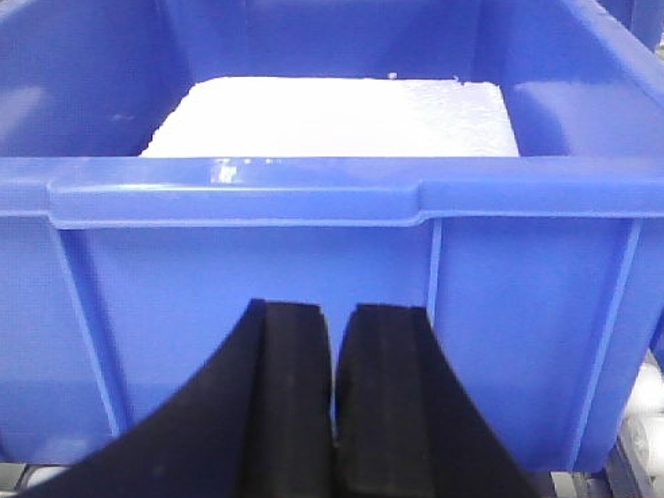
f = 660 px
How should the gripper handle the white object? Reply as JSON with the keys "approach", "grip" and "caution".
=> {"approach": "come in from above, over the near wall", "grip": "hold it by opposite edges with light force", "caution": "it may be soft or brittle, so avoid squeezing hard or knocking the side walls"}
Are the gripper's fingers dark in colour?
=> Yes, they are dark.
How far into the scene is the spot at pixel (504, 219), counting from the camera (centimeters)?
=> around 23.2 centimetres
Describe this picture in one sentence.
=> A dark two-fingered gripper is in front of a blue plastic bin that has a white block-like object inside, with some rollers visible near the bin's base.
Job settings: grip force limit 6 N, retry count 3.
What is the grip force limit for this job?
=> The grip force limit is 6 N.
